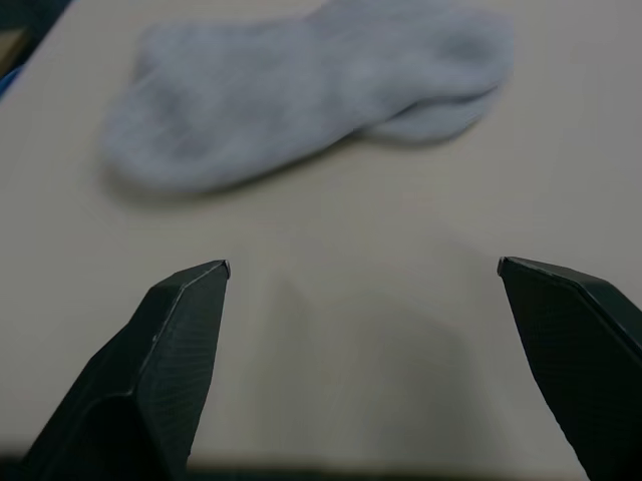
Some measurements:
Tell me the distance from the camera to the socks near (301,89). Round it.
18 centimeters.
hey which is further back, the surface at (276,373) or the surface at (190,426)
The surface at (276,373).
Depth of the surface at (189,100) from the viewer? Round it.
19 centimeters.
